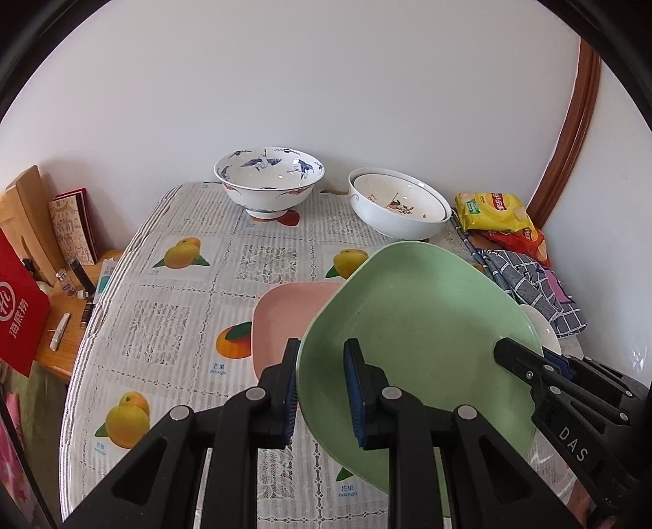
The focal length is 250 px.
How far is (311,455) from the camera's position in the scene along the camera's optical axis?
0.617 feet

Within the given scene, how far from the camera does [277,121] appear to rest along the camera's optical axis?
1.327 feet

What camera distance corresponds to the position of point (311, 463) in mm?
183

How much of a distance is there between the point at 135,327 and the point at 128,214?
43.7 cm

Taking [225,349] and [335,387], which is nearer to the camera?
[335,387]

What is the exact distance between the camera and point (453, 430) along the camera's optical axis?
2.44 inches

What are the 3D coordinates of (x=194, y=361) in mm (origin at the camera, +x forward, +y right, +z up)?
(228, -133, -81)

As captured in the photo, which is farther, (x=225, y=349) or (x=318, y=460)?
(x=225, y=349)

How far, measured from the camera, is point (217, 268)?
314mm

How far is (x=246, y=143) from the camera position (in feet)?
1.40

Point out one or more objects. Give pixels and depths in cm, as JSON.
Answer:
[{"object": "pink plate", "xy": [281, 321], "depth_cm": 26.8}, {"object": "bench", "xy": [171, 325], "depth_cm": 24.9}, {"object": "crane-pattern bowl", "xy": [269, 179], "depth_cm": 44.4}, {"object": "green plate", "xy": [412, 325], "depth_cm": 14.4}]

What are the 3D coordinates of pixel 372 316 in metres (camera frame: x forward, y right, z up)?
(0.141, 0.029, -0.019)

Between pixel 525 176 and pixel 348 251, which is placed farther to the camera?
pixel 525 176

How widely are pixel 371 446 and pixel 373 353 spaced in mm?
69

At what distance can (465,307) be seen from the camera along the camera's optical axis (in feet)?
0.50

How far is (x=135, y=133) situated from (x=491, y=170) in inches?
33.55

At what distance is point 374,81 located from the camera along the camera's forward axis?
0.35 m

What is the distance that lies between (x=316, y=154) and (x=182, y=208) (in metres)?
0.28
